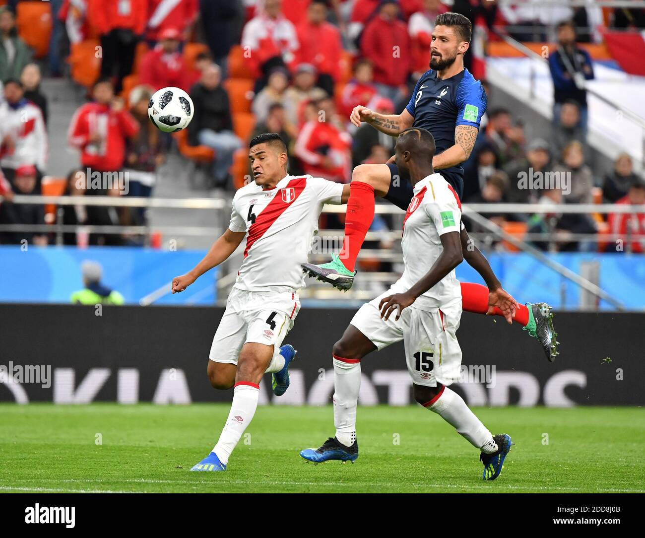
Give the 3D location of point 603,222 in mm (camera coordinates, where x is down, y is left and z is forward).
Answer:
(-641, -3886, 14492)

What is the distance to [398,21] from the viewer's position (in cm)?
1630

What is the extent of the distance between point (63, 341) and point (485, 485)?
6.91 m

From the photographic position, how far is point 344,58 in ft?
54.4

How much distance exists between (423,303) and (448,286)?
217 millimetres

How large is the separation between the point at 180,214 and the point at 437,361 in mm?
8577

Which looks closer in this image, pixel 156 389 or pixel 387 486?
pixel 387 486

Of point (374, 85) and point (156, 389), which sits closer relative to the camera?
point (156, 389)

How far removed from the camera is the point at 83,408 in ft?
38.0

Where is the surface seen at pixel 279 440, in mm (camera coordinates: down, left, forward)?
(1495, 374, 9141)

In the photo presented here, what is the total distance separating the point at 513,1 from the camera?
54.9ft

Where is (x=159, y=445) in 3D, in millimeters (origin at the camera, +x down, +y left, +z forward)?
(1424, 1316, 8438)

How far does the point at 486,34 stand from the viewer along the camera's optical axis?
55.5 ft

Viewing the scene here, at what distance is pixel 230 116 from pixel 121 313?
393cm

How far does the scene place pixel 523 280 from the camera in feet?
42.5

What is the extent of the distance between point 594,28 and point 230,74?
6484mm

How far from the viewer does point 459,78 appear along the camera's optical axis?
7.47 meters

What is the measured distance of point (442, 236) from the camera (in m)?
6.45

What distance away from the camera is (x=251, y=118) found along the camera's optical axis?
1535 centimetres

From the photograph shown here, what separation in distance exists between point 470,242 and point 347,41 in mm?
10355
